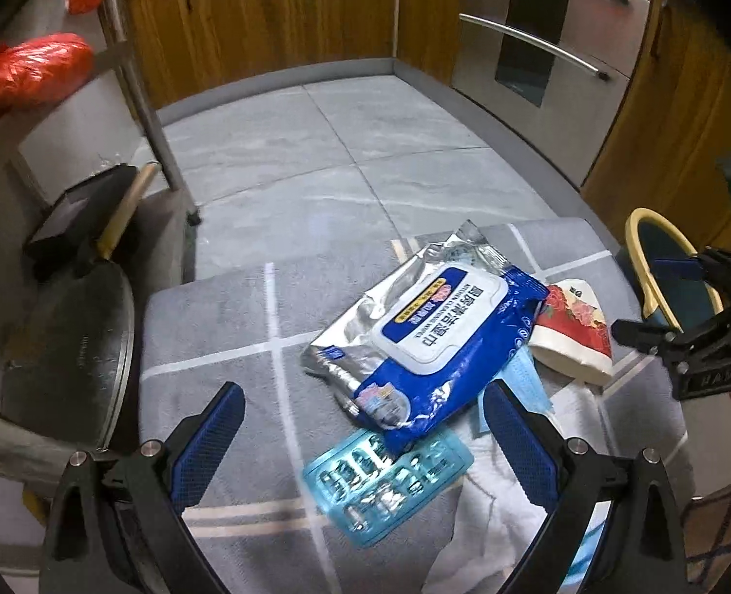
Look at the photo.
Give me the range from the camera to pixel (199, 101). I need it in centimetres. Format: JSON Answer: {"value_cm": 94.1}
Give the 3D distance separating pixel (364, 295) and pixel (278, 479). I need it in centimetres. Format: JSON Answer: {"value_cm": 14.4}
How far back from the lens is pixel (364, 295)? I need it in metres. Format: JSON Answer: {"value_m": 0.220}
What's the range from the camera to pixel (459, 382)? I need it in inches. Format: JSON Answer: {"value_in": 6.5}
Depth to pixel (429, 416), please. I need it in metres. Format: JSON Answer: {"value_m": 0.155}
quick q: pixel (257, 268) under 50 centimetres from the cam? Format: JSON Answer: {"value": true}
